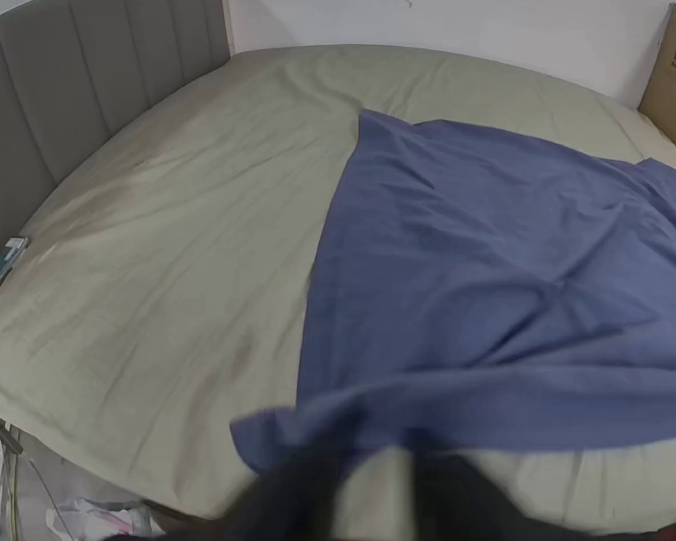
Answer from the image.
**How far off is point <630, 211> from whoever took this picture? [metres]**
Its depth is about 0.298 metres.

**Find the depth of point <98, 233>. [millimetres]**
Around 313 millimetres.

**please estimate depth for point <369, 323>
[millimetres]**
It's roughly 213 millimetres from the lens.

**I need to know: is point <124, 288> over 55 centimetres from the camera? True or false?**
False.

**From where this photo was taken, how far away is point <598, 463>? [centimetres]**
The camera is 13.5 centimetres from point <598, 463>.

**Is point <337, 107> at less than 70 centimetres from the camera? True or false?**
True.

